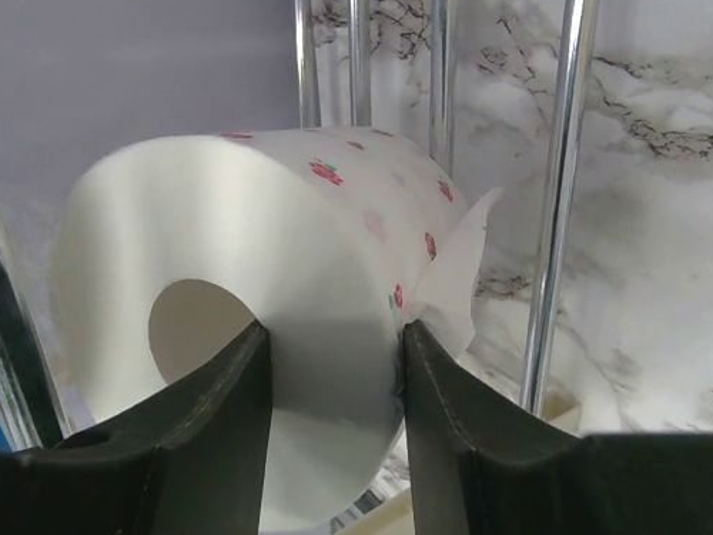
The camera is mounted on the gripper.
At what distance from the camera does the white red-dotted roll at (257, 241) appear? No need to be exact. Approximately 130 mm.
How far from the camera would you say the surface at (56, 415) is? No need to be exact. 114 mm.
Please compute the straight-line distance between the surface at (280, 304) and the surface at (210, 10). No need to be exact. I'd say 249 mm.
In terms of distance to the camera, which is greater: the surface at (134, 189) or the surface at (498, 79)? The surface at (498, 79) is further.
